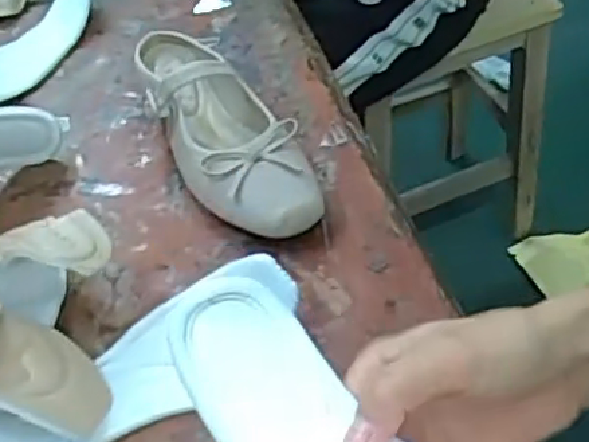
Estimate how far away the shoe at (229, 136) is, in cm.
61.4
